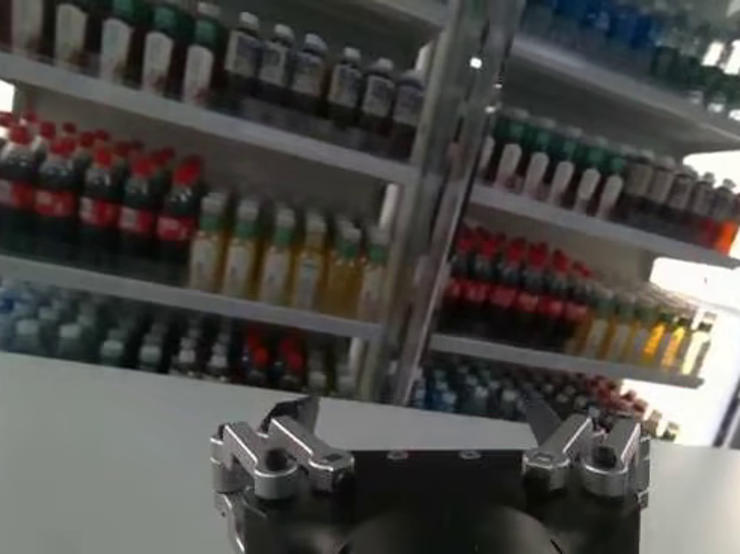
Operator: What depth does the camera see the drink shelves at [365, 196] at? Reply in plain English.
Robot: The drink shelves at [365, 196] appear at a camera distance of 142.2 cm.
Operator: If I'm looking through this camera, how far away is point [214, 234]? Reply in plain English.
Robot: The estimated depth of point [214, 234] from the camera is 104.8 cm.
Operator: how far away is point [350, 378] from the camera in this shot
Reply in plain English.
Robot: Measured from the camera, point [350, 378] is 118.1 cm away.
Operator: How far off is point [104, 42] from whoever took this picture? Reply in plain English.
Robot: In this image, the depth of point [104, 42] is roughly 94.9 cm.
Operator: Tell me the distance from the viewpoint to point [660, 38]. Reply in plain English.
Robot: The camera depth at point [660, 38] is 120.0 cm.
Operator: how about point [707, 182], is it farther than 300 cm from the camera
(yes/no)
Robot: No.
